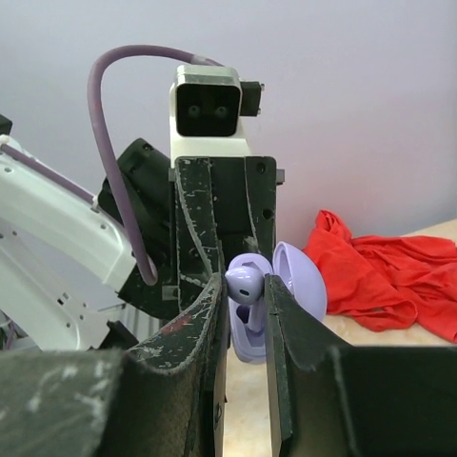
The straight-line distance between the gripper tips and the lavender earbud at (245, 280) is 0.01 m.
